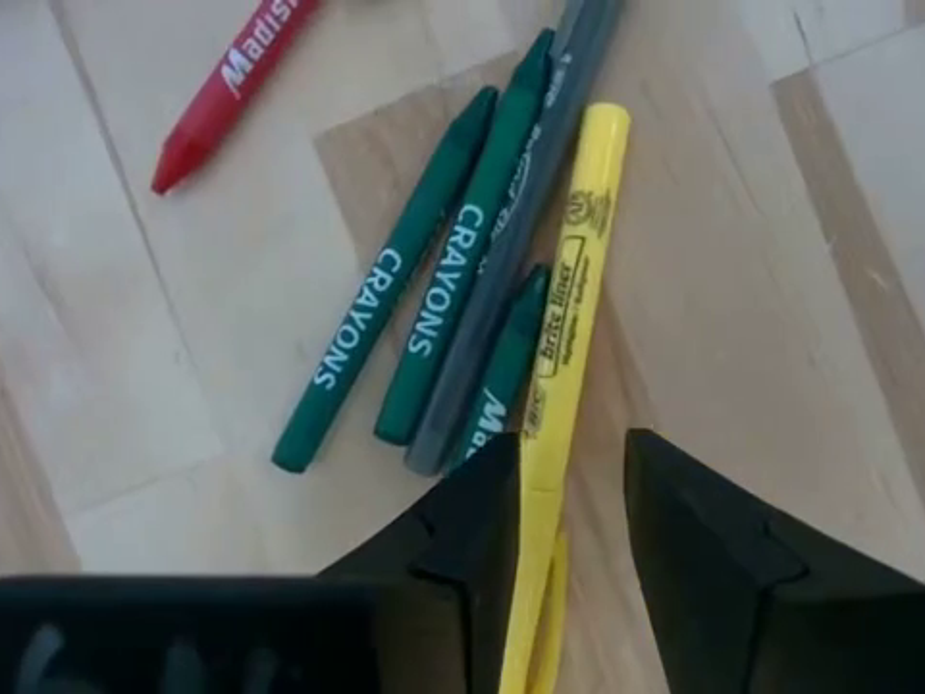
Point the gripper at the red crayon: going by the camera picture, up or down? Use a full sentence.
For the fingers to point right at the red crayon, the wrist-cam view says move up.
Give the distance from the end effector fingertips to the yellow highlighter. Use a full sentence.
The gap between the jaw tips and the yellow highlighter is about 28 millimeters.
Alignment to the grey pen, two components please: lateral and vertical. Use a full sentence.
The sideways and vertical offset from the gripper's axis to the grey pen is 11 millimeters left and 32 millimeters up.
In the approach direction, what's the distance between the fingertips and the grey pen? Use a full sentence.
Along where the gripper points, the separation between its tips and the grey pen is 29 millimeters.
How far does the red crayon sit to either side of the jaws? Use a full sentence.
The horizontal offset in the image from the tool tip to the red crayon is 71 millimeters left.
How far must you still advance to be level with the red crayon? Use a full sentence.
The fingertips would come level with the red crayon after a forward move of 42 millimeters.
